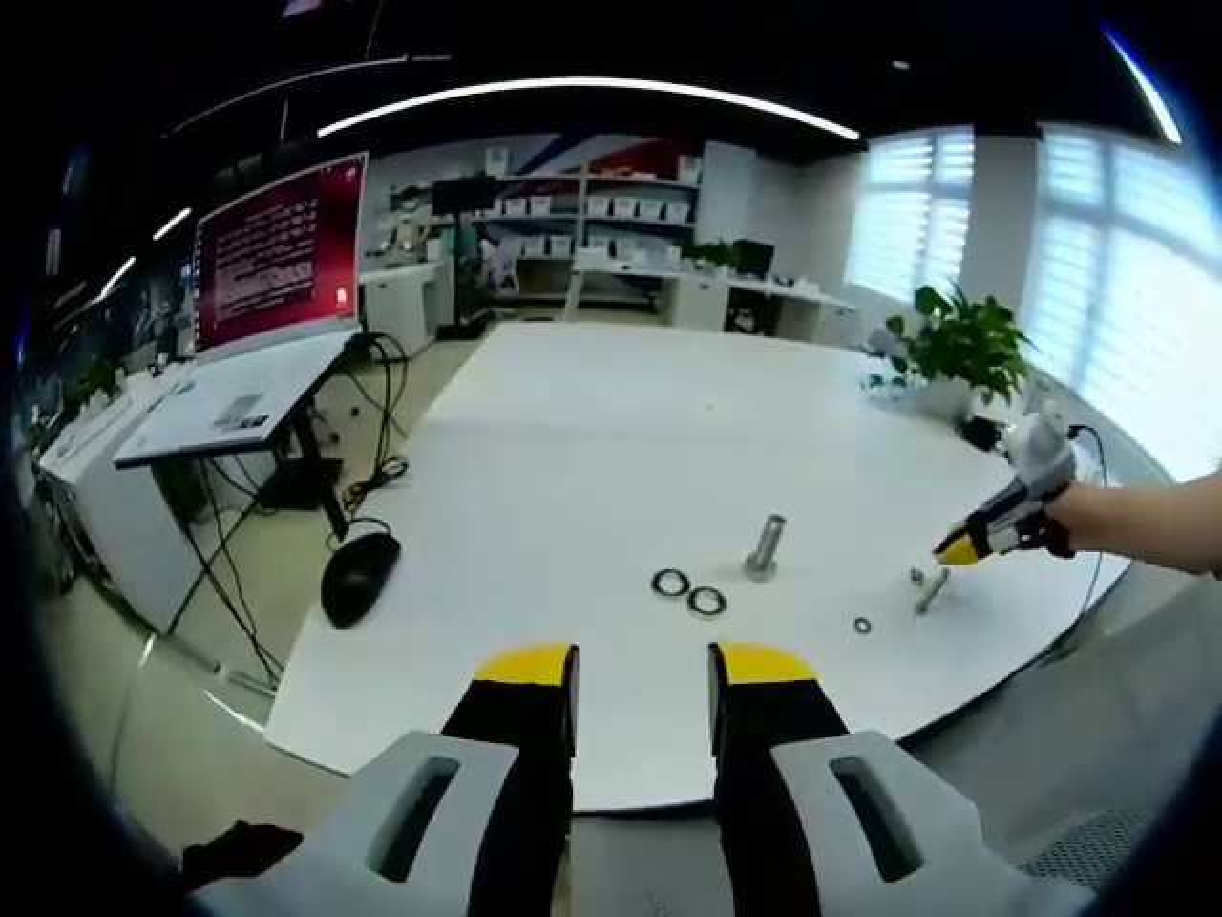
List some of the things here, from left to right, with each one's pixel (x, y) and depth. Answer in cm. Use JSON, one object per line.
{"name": "black computer mouse", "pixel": [354, 577], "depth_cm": 29.1}
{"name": "computer monitor", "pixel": [466, 195], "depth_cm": 293.0}
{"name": "green potted plant", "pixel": [720, 255], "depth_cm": 297.0}
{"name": "computer monitor", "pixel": [755, 258], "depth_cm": 321.9}
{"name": "metal bolt", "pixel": [760, 566], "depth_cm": 37.6}

